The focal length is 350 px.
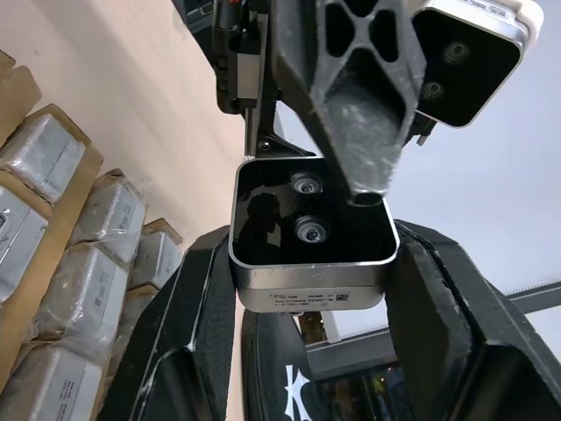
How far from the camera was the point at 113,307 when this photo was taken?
0.158 m

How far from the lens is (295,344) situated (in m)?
0.441

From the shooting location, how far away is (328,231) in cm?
9.0

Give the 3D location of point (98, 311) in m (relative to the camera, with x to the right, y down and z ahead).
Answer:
(-0.075, 0.043, 0.147)

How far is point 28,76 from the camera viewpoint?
158 millimetres

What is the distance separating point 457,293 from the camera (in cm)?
6.4

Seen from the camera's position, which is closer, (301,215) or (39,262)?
(301,215)

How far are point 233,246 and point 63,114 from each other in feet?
0.451

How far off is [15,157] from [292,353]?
36.2cm

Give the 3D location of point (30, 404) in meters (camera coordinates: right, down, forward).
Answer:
(-0.079, 0.062, 0.111)

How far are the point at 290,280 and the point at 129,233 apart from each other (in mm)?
134

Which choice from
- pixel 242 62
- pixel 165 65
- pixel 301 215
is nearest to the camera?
pixel 301 215

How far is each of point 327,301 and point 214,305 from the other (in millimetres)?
36

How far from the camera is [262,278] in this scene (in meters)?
0.086

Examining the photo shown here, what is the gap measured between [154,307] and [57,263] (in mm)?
108

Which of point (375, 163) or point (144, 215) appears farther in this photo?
point (144, 215)

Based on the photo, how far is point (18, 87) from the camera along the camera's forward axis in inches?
6.05

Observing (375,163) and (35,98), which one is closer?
(375,163)

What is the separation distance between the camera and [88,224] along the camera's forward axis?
0.173m

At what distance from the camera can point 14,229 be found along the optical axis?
4.98 inches

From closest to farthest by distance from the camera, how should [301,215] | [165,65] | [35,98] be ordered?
[301,215], [35,98], [165,65]

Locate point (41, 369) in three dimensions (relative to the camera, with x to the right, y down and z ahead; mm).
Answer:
(-81, 55, 119)
